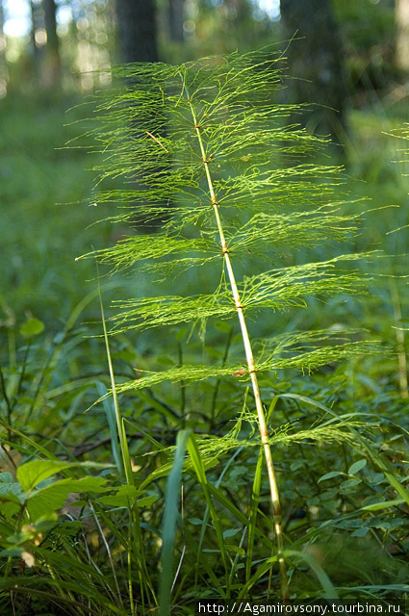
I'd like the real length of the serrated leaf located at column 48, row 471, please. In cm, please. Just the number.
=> 6.7
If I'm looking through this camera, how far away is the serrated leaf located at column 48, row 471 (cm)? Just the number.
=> 66.5
